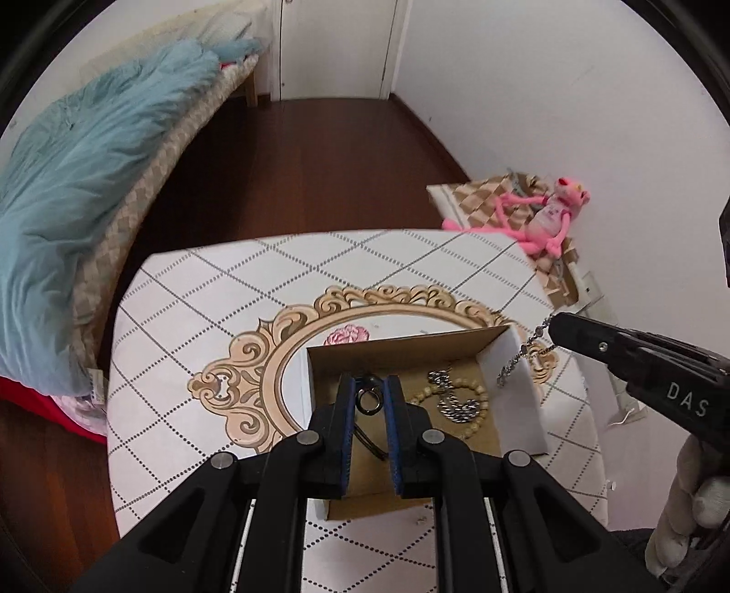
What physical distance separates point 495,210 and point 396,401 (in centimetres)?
83.3

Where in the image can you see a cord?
(370,397)

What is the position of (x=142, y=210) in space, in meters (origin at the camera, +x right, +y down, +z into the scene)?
(-0.447, -0.198, 0.396)

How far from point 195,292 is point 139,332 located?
0.086 meters

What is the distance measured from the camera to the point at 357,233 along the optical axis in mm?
347

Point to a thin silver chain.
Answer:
(525,347)

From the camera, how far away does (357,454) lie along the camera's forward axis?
0.720 feet

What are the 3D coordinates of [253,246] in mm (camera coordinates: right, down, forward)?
(-140, -78, 319)

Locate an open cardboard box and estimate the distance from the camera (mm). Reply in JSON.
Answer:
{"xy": [402, 349], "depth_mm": 220}

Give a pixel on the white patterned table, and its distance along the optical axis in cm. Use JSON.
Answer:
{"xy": [192, 319], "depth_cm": 26.1}

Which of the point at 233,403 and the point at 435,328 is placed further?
the point at 435,328

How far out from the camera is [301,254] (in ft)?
1.052

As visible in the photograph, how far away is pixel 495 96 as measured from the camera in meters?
0.788

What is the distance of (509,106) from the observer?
0.737 m

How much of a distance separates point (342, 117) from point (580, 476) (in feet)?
6.568

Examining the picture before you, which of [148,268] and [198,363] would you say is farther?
[148,268]

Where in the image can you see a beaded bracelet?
(479, 392)

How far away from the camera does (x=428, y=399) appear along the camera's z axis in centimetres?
25.1

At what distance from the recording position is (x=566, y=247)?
2.147ft

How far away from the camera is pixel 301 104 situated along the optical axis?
63.48 inches

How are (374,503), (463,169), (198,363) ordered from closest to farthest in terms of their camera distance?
(374,503), (198,363), (463,169)

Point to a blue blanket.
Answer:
(78,183)

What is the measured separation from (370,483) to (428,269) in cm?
24.5
